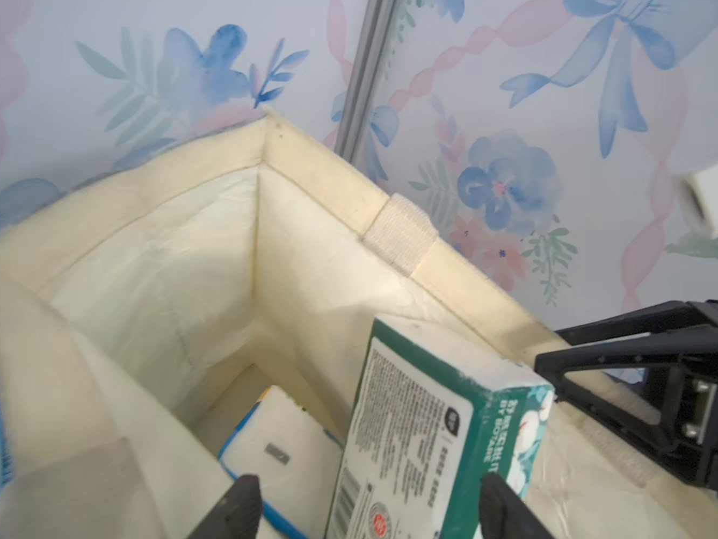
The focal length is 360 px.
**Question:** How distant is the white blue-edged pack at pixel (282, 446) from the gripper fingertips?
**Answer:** 178 mm.

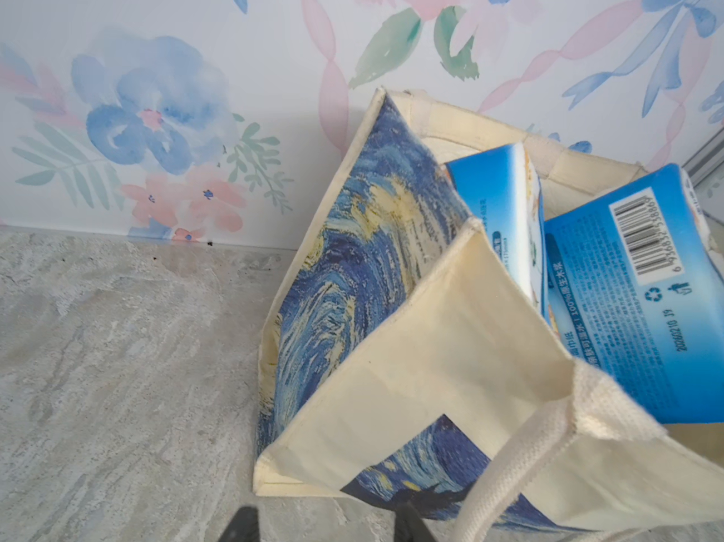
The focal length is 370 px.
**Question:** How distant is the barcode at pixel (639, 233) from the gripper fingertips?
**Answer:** 220 mm.

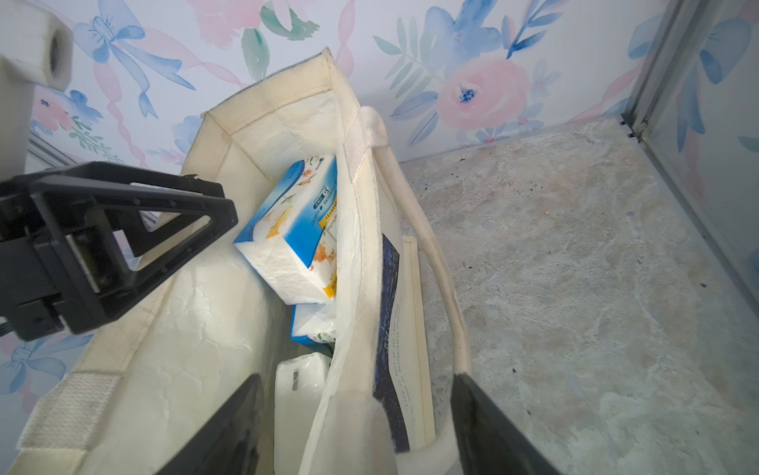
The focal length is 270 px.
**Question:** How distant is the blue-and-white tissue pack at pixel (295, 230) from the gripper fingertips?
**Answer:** 161 mm.

